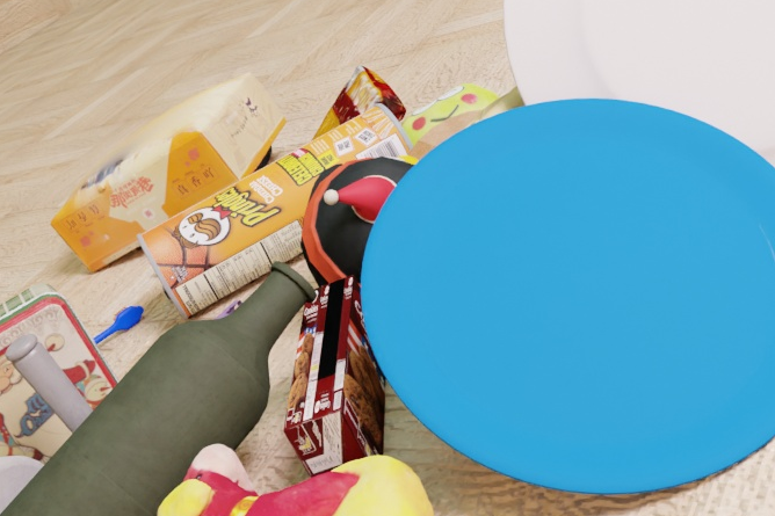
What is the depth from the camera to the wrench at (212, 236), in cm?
97.5
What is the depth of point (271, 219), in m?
0.793
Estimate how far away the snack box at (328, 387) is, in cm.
59.7
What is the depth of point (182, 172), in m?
0.970
